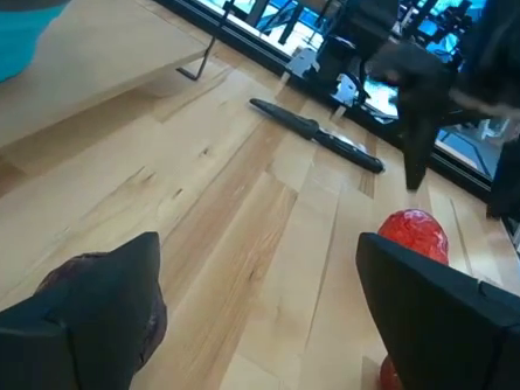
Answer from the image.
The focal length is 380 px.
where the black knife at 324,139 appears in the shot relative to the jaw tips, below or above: Above
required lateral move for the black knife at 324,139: Right
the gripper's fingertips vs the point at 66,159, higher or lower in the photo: Lower
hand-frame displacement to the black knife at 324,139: Right by 0.112 m / down by 0.062 m / forward by 0.401 m
